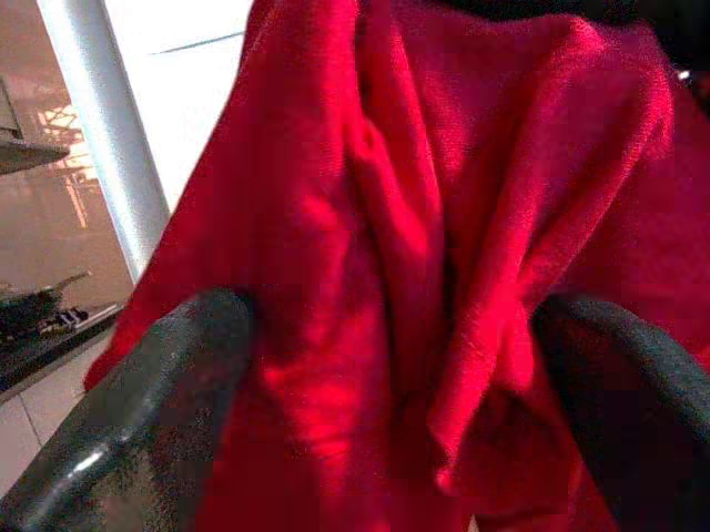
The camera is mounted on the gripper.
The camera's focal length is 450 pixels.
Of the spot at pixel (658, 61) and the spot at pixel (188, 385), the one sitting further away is the spot at pixel (658, 61).
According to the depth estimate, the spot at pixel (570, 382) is 9 centimetres from the camera.
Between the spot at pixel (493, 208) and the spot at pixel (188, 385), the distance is 6 centimetres.
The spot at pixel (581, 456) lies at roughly 8 centimetres from the camera.
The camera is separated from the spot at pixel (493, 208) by 9 centimetres.
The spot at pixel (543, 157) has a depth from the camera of 8 centimetres.
